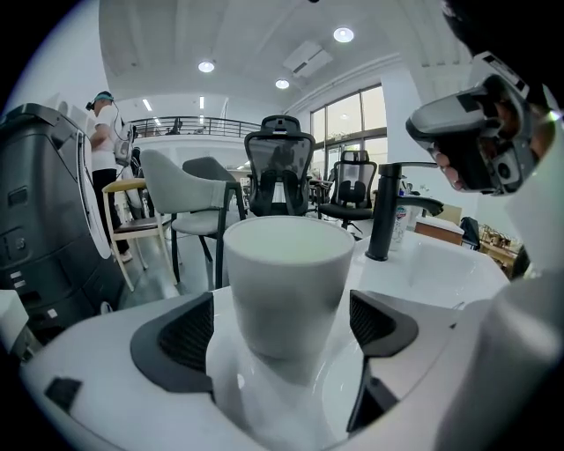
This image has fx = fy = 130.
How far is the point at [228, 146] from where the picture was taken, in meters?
4.78 m
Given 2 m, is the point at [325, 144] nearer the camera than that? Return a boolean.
False
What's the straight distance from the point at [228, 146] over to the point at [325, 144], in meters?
3.93 m
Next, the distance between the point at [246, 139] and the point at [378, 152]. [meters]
4.28 m
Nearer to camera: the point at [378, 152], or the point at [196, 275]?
The point at [196, 275]
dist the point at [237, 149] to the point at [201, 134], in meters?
1.58 m
